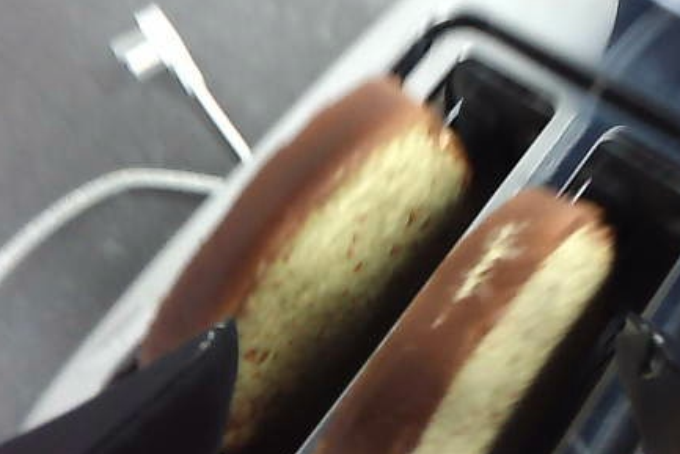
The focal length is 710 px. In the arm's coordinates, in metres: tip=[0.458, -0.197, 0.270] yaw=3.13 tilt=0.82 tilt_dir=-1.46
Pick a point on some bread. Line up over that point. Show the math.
Bread: pixel (420, 420)
Where the gripper would land: (455, 400)
Gap right in the picture ~ -0.008 m
Gap up in the picture ~ -0.004 m
Picture right, in the arm's axes = (cos(yaw), sin(yaw)) = (cos(3.13), sin(3.13)) = (-1.000, 0.012)
Picture up, in the arm's axes = (-sin(yaw), cos(yaw)) = (-0.012, -1.000)
Move = gap right * picture right + gap up * picture up = -0.008 * (-1.000, 0.012) + (-0.004) * (-0.012, -1.000) = (0.008, 0.004) m
New position = tip + move = (0.458, -0.197) + (0.008, 0.004) = (0.466, -0.193) m
Distance to move = sqrt(0.008**2 + 0.004**2) = 0.009 m
Lined up already (within 0.02 m)? 0.009 < 0.02, so yes
